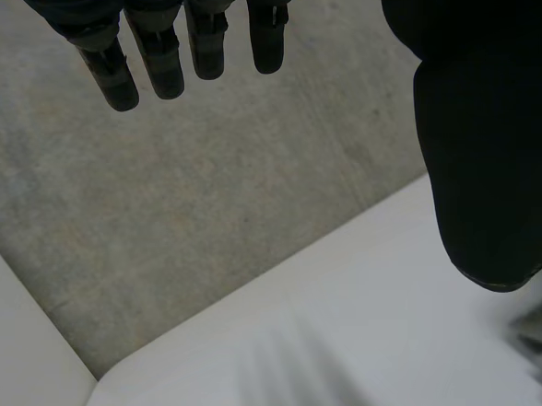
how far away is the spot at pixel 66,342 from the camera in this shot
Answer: 592 millimeters.
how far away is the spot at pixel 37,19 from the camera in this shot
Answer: 558 millimeters.
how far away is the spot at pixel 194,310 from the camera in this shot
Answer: 641 millimeters.
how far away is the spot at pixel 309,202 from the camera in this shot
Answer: 661 millimeters.
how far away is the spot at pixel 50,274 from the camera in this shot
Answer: 596 millimeters.
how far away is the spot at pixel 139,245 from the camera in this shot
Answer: 616 millimeters.
